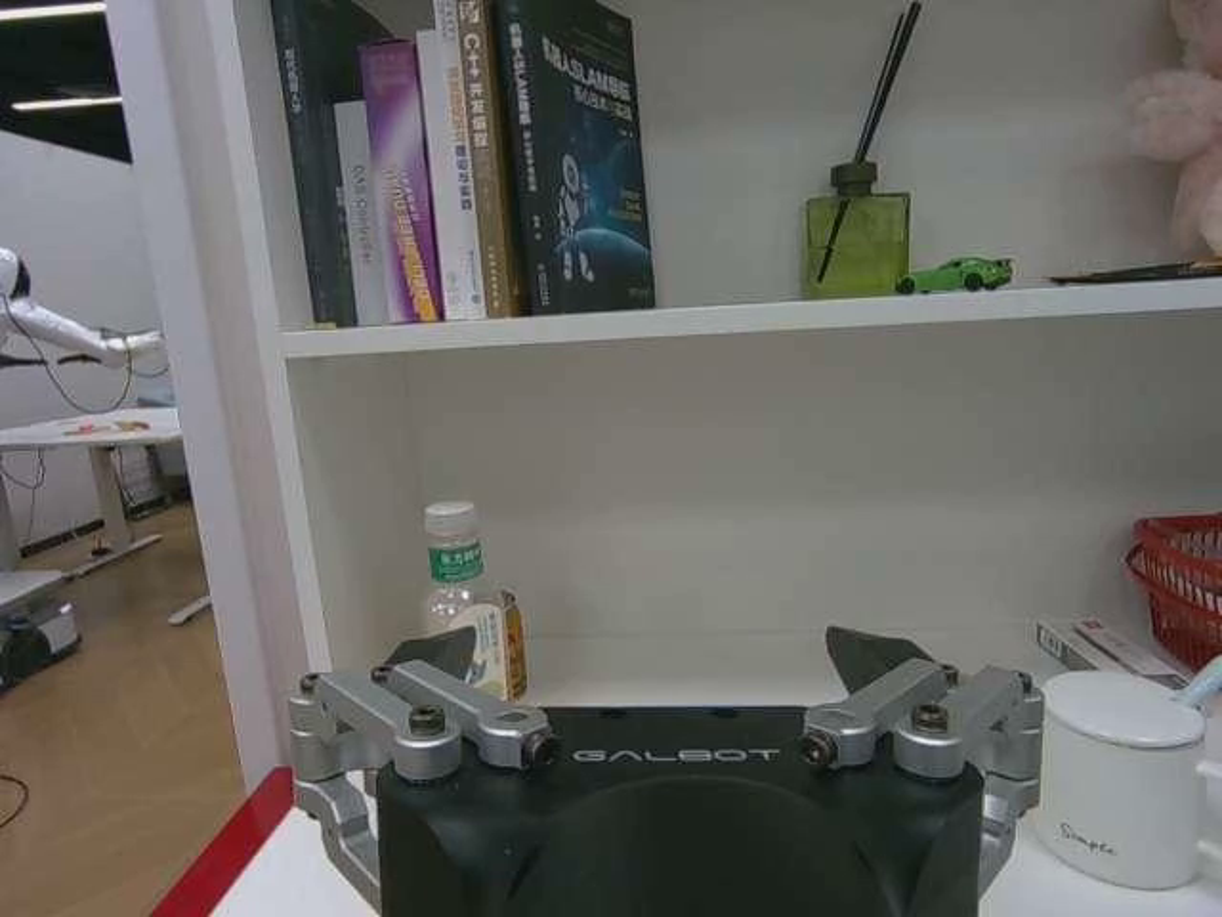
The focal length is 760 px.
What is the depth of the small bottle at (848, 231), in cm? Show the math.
Physical size ~ 8.4 cm
Edges: (806, 231), (907, 231)
Apparent size = 907 - 806 = 101 px
Depth = focal length * physical size / apparent size = 760 * 8.4 / 101 = 63.2 cm
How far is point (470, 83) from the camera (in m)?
0.495
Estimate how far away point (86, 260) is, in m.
3.864
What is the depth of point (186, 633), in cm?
265.8
